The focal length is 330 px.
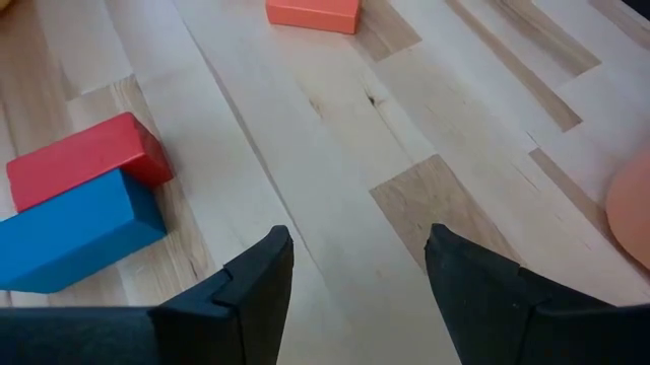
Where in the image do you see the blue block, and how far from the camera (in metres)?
(70, 233), 0.140 metres

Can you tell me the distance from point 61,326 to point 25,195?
0.510ft

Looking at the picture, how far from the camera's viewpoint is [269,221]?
0.560 ft

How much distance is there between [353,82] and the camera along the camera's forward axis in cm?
20.5

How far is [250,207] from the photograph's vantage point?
6.84 inches

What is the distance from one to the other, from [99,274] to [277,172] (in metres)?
0.102

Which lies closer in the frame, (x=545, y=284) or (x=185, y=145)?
(x=545, y=284)

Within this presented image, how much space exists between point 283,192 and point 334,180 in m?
0.028

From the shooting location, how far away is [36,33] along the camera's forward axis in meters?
0.225

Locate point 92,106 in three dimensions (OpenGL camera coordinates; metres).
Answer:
(-0.145, 0.049, -0.201)

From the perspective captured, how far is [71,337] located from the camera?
0.118 feet

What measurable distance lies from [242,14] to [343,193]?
15.2cm

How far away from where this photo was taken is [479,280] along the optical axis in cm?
7.3

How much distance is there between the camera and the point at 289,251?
9.4 cm

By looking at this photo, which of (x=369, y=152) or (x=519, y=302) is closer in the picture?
(x=519, y=302)

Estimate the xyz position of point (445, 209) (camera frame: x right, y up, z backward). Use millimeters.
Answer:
(61, -12, -172)

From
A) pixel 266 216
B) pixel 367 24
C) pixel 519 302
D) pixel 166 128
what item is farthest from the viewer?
pixel 367 24

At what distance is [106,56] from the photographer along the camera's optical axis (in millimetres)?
217
